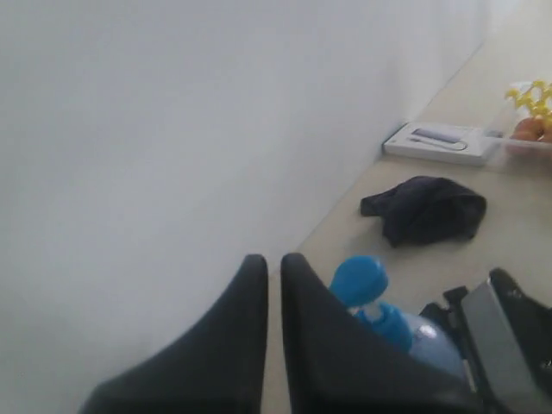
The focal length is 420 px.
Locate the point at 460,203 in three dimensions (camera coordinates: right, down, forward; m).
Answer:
(0.244, 0.020, 0.560)

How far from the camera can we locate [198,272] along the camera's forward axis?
0.527 m

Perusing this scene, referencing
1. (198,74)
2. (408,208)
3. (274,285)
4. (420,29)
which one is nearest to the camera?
(274,285)

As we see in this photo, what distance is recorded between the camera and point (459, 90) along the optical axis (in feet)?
2.947

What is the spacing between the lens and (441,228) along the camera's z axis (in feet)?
1.829

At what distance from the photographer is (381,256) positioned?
58.2 centimetres

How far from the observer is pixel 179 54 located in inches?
17.58

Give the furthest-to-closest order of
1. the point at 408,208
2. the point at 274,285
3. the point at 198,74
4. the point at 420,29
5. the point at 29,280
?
1. the point at 420,29
2. the point at 408,208
3. the point at 198,74
4. the point at 29,280
5. the point at 274,285

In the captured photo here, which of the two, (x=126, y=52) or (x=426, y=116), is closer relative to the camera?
(x=126, y=52)

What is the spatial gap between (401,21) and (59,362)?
70.3 centimetres

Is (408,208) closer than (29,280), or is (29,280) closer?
(29,280)

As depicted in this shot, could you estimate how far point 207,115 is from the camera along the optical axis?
0.487m

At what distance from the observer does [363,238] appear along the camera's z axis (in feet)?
2.050

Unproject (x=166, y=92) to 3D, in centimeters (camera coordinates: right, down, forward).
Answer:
(-11.3, -9.9, 44.5)

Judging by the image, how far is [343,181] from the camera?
27.96 inches

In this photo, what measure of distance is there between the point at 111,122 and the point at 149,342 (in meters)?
0.257

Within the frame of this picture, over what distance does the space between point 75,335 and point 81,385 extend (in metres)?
0.061

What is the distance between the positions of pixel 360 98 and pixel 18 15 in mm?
495

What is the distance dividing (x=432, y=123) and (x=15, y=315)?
0.728 m

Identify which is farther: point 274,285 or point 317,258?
point 317,258

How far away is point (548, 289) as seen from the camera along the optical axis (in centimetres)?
47.3

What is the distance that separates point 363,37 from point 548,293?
1.408 ft

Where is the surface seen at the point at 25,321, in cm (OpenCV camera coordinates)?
(-22.7, 12.2, 39.2)
